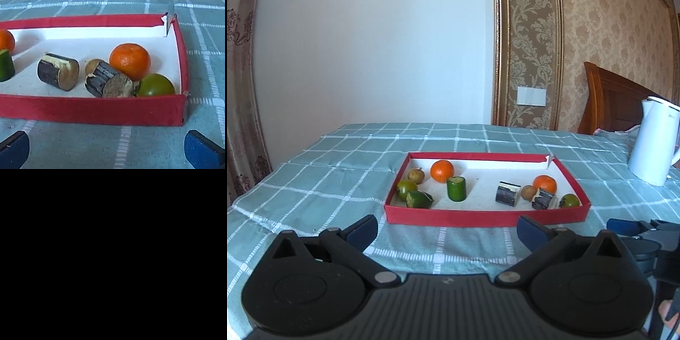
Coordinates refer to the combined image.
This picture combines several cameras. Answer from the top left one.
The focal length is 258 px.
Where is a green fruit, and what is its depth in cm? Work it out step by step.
Location: (155, 85)
Endpoints: (138, 86), (172, 83)
Span in pixels = sqrt((172 - 138)**2 + (86 - 83)**2) = 34 px
Physical span ~ 3.0 cm
Distance = focal length * physical span / span in pixels = 258 * 3.0 / 34 = 22.8 cm
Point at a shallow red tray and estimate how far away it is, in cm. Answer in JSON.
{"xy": [48, 110], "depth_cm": 22.2}
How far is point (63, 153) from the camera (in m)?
0.201
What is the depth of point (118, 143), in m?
0.208
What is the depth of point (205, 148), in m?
0.105
